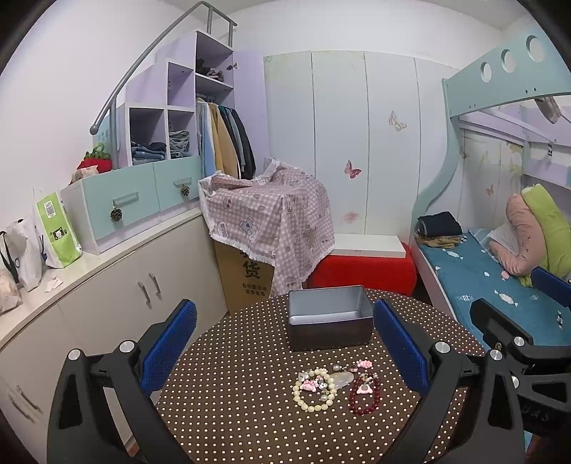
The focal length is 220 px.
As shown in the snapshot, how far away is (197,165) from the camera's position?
3.725 ft

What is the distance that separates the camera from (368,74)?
1197mm

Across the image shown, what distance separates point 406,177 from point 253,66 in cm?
144.9

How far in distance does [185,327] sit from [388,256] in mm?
1466

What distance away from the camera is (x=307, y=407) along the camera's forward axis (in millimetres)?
236

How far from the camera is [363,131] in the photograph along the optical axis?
1388 millimetres

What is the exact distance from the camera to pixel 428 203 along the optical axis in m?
1.405

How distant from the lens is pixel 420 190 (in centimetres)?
141.6

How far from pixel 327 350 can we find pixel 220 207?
0.902 meters

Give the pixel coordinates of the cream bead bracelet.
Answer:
(314, 391)

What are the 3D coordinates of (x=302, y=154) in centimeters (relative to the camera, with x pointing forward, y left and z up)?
(157.0, -12.0, 63.6)

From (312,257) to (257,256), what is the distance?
40.2cm

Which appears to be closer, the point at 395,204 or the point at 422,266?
the point at 422,266

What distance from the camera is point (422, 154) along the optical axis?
1311 mm

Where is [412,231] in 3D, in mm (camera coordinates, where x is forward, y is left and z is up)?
(1510, -973, 63)

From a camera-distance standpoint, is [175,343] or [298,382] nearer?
[175,343]

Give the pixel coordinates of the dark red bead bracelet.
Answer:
[364,394]

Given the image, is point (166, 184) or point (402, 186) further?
point (402, 186)

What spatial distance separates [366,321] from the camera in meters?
0.318
